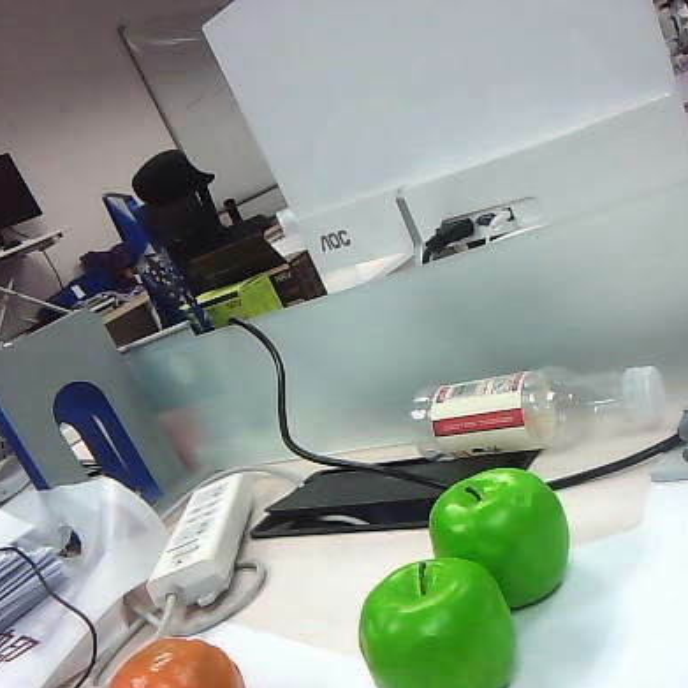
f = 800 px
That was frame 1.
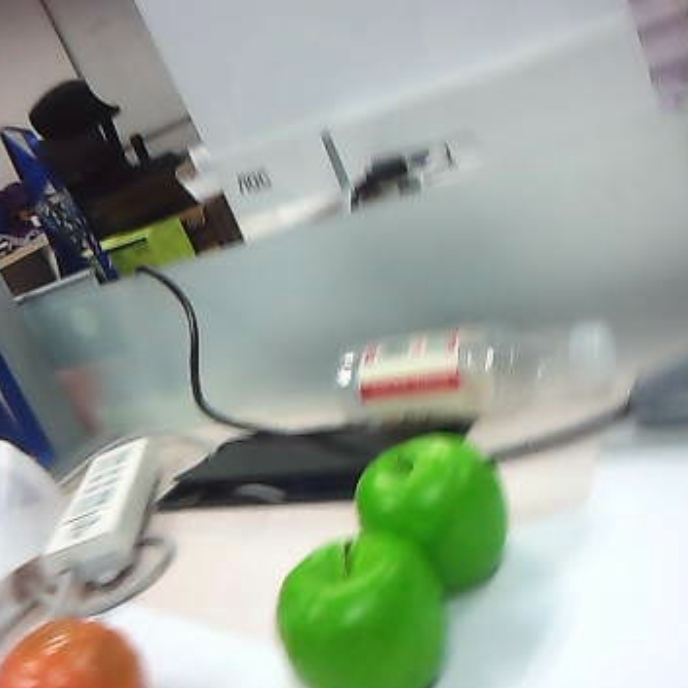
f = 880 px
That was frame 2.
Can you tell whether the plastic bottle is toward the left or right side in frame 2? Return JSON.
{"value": "right"}
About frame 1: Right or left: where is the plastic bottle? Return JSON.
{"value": "right"}
